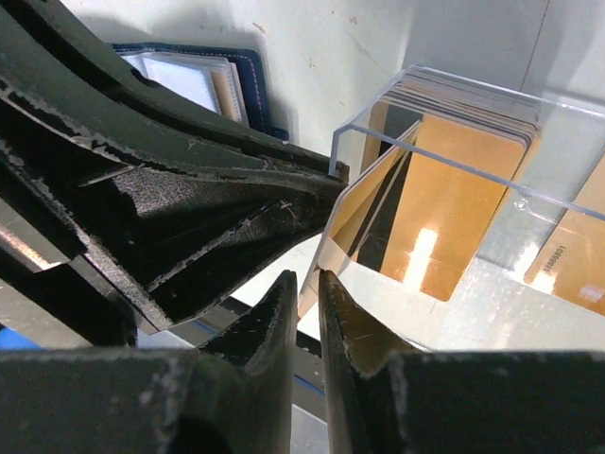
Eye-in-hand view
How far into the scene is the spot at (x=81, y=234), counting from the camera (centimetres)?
9.7 cm
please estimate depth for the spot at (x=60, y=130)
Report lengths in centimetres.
8.1 cm
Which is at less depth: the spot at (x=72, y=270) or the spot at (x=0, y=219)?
the spot at (x=0, y=219)
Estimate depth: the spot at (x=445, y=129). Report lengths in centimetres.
13.8 cm
